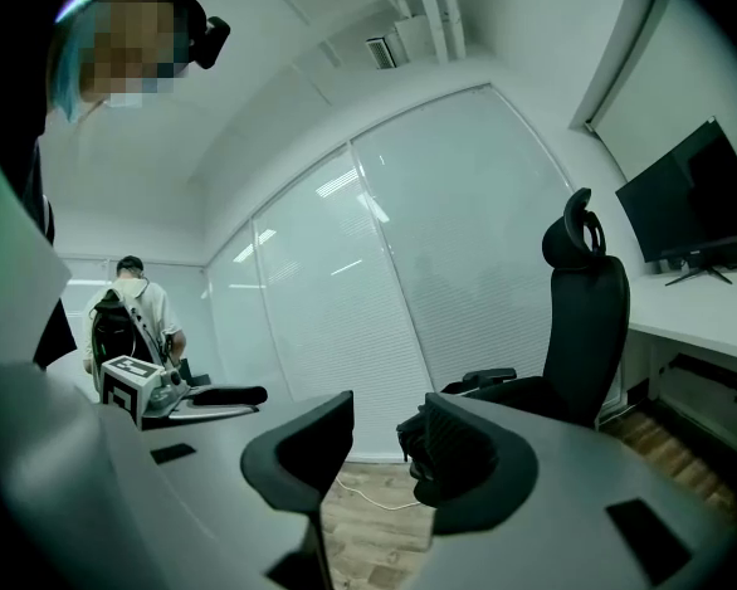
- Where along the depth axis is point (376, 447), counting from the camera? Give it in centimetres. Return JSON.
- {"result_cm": 123.4}
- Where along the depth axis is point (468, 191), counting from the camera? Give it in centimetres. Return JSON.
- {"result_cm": 97.9}
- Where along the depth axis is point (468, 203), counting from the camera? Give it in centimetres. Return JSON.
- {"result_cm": 98.2}
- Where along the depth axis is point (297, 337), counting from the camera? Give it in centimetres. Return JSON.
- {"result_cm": 151.1}
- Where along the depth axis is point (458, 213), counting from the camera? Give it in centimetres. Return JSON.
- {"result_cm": 100.9}
